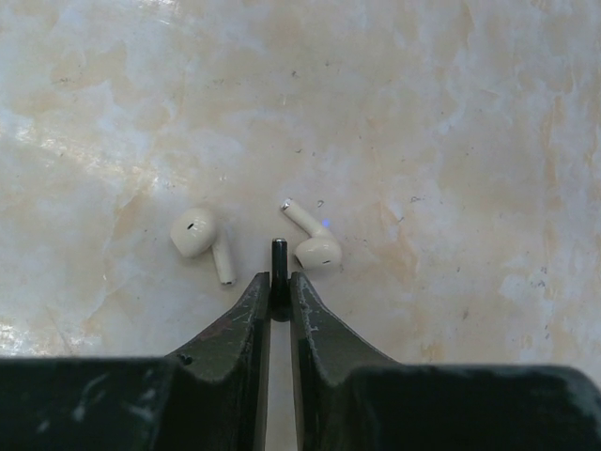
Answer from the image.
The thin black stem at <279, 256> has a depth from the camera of 0.16 m.
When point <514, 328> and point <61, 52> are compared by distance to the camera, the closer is point <61, 52>.
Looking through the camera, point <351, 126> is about 0.17 m away.
